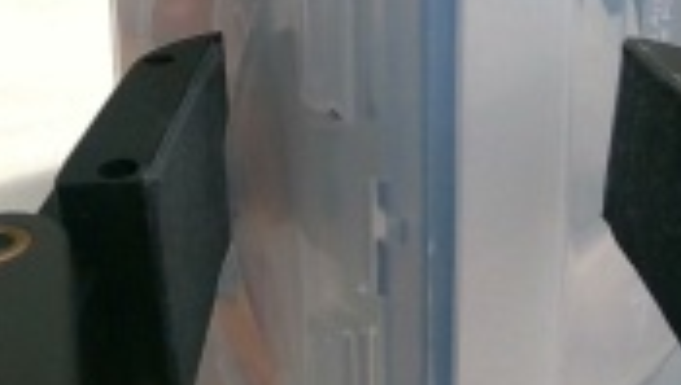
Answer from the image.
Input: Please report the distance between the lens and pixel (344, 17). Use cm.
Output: 9.9
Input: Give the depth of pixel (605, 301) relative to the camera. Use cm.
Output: 15.4
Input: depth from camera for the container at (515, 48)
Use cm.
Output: 11.5
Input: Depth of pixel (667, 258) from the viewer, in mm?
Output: 97
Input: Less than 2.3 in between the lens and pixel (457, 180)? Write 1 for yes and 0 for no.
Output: 0
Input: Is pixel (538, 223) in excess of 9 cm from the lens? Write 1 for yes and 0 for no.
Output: 1
